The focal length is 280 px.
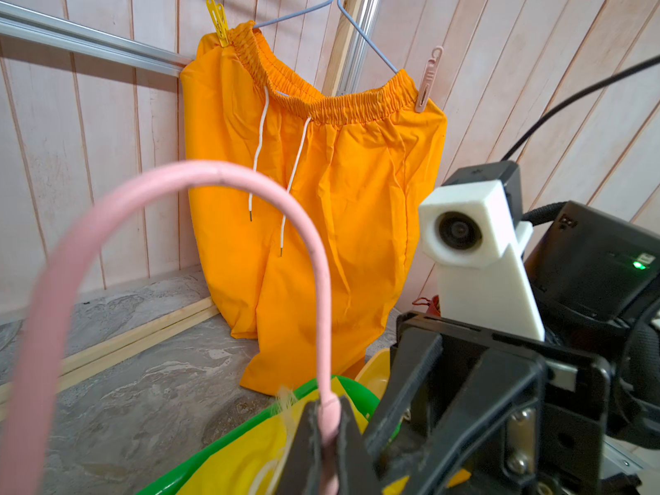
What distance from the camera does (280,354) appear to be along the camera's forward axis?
0.45 meters

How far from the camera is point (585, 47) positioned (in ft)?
1.61

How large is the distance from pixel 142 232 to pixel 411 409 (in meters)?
0.57

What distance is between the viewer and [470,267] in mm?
127

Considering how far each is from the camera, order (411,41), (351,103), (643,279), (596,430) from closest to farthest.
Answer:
1. (596,430)
2. (643,279)
3. (351,103)
4. (411,41)

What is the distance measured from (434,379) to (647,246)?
0.13 m

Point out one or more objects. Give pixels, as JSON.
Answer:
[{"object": "pink hanger", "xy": [177, 175]}]

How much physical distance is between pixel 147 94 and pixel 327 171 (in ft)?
1.02

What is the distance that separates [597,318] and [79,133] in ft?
1.96

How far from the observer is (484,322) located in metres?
0.14

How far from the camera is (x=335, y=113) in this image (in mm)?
405

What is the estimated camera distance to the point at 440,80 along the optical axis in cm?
63.0

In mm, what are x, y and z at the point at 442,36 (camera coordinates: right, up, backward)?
(243, 427, -613)

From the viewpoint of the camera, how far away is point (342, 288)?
494 millimetres

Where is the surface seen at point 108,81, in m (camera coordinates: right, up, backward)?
(-0.320, 0.224, -0.401)

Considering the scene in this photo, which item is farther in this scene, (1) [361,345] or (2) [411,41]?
(2) [411,41]

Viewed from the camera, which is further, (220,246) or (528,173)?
(528,173)

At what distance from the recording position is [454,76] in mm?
613
